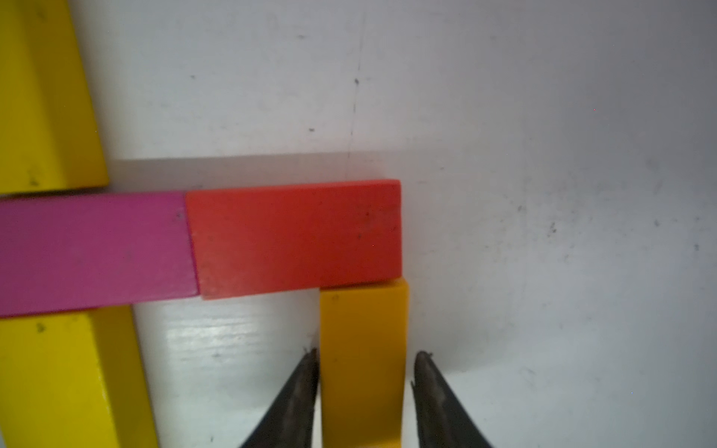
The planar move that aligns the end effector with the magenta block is 69 mm to the left and 56 mm up.
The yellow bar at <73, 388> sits 86 mm from the gripper's fingertips.
